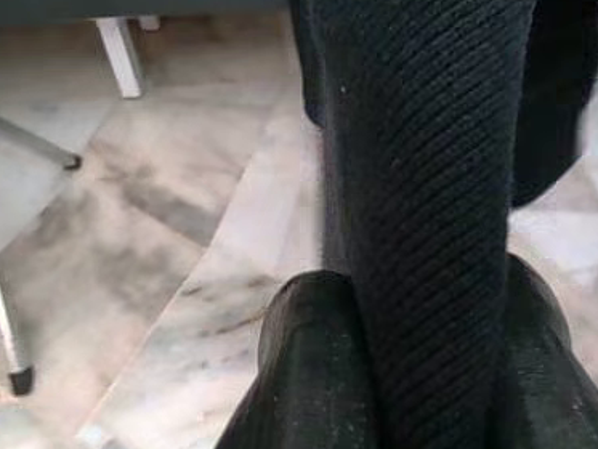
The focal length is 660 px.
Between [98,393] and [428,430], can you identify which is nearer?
[428,430]

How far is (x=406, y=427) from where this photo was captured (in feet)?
0.196

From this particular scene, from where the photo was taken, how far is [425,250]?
0.202 feet

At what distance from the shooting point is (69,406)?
2.792 ft

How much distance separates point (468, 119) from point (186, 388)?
0.837 metres

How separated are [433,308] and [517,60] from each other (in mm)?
26

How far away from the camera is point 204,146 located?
1.180m

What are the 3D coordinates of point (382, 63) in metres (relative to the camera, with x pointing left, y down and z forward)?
(-0.008, -0.016, 0.065)

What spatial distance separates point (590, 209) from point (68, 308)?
81.2 centimetres

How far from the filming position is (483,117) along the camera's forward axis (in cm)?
6.1

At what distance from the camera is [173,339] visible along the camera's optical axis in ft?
2.971

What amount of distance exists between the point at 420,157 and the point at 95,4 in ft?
3.626

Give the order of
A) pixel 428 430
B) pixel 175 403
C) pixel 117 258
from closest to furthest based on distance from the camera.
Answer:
1. pixel 428 430
2. pixel 175 403
3. pixel 117 258

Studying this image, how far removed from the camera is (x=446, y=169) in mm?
61

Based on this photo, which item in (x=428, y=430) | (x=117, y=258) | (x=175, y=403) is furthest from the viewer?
(x=117, y=258)

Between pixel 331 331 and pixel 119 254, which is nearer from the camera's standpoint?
pixel 331 331

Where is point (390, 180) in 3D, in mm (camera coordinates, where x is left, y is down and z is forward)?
(-9, -4, 64)

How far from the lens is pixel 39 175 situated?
1163mm

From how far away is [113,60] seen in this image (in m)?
1.236

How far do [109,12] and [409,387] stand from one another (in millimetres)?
1114

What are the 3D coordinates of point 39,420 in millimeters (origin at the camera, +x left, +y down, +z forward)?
(331, 252, 842)
